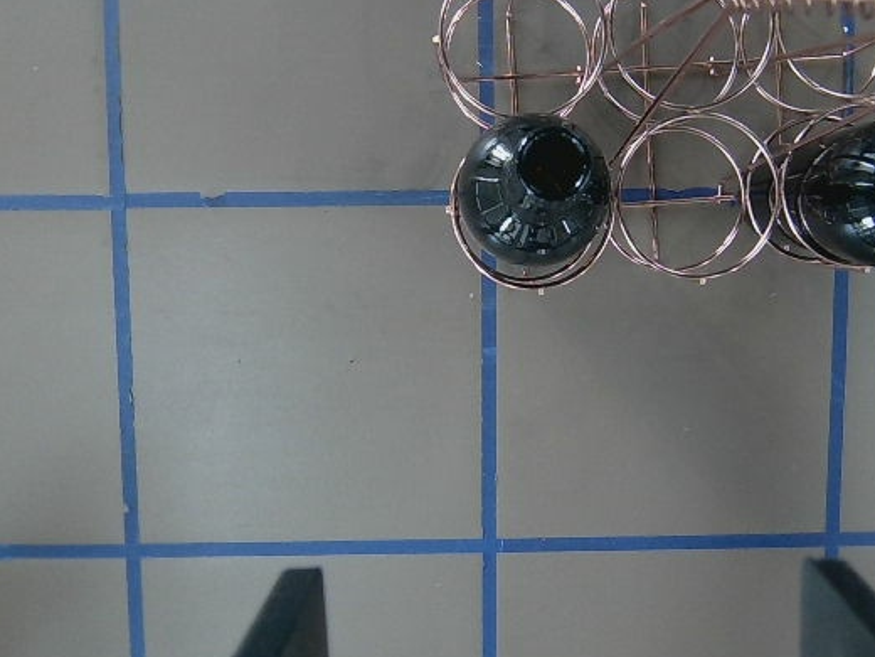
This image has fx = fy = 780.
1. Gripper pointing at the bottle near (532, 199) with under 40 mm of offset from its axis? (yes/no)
no
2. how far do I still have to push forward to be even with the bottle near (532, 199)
0.113 m
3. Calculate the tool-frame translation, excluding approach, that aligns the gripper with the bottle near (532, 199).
left: 0.001 m / up: 0.080 m
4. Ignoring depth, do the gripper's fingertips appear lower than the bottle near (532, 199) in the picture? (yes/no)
yes
